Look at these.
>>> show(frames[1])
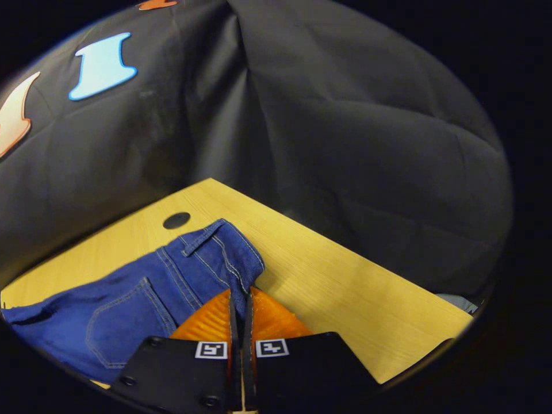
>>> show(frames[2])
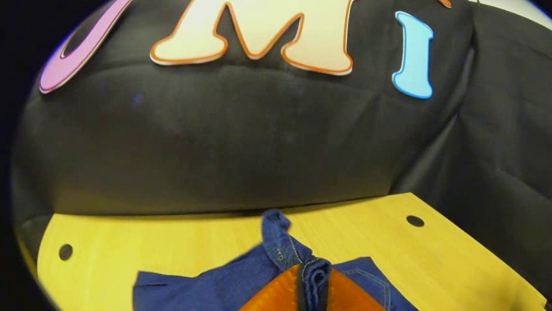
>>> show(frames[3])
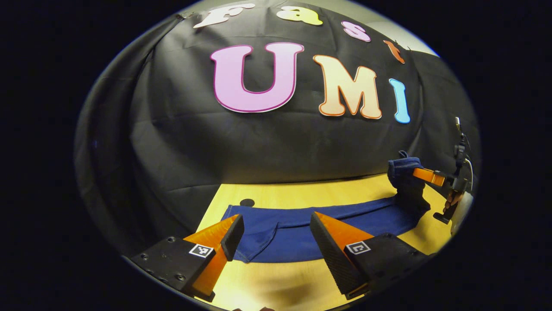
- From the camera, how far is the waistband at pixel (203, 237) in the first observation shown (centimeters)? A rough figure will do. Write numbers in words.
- Twenty centimetres
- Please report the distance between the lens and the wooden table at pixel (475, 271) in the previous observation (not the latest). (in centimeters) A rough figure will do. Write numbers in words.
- Twenty-one centimetres
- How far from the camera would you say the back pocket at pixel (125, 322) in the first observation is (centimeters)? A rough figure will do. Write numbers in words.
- Nine centimetres
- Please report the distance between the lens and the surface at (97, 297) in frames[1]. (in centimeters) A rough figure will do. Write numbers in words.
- Eleven centimetres
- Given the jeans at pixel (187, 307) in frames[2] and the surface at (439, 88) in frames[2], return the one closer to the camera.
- The jeans at pixel (187, 307) in frames[2]
